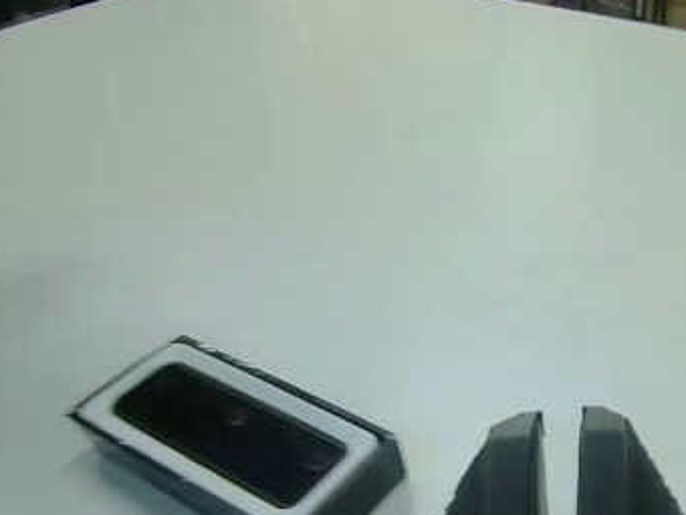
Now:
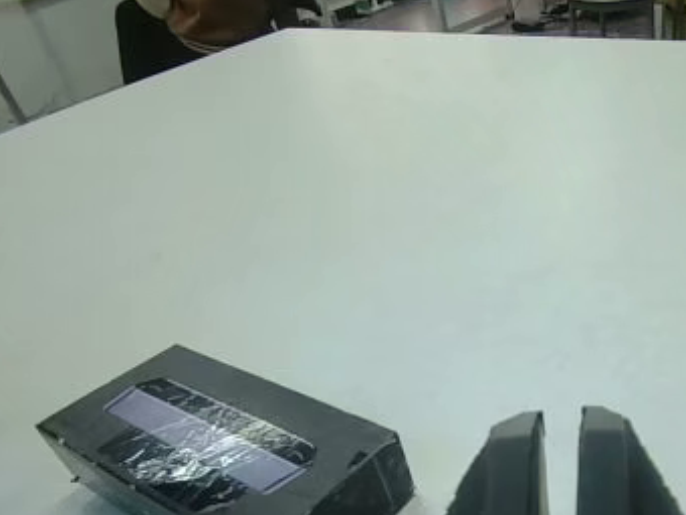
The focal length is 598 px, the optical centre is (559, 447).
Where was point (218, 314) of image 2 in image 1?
[208, 275]
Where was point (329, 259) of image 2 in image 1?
[320, 227]
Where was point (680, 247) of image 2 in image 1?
[663, 251]
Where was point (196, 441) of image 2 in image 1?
moved
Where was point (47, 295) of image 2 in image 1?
[20, 238]
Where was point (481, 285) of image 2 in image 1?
[473, 271]
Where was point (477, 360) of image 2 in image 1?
[471, 348]
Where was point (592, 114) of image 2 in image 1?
[581, 99]
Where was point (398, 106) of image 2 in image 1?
[384, 63]
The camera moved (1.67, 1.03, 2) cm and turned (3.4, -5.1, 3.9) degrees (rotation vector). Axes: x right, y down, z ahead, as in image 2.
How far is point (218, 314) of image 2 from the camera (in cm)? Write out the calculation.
Same point in image 1: (208, 275)
Lens distortion: small
With the camera's turn undone = (208, 275) rotated by (-3.4, 5.1, -3.9) degrees = (271, 341)
Disparity in x = 271 - 218 = 53 px
Pixels from centre = 271 - 559 = -288 px
Depth = (focal length × move right - pixels from centre × move ahead) / disparity = (598 × 1.67 - (-288) × 2) / 53 = (998.66 - (-576)) / 53 = 1574.66 / 53 = 29.7 cm
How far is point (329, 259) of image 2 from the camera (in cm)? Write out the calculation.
Same point in image 1: (320, 227)
Lens distortion: small
With the camera's turn undone = (320, 227) rotated by (-3.4, 5.1, -3.9) degrees = (371, 287)
Disparity in x = 371 - 329 = 42 px
Pixels from centre = 371 - 559 = -188 px
Depth = (focal length × move right - pixels from centre × move ahead) / disparity = (598 × 1.67 - (-188) × 2) / 42 = (998.66 - (-376)) / 42 = 1374.66 / 42 = 32.7 cm
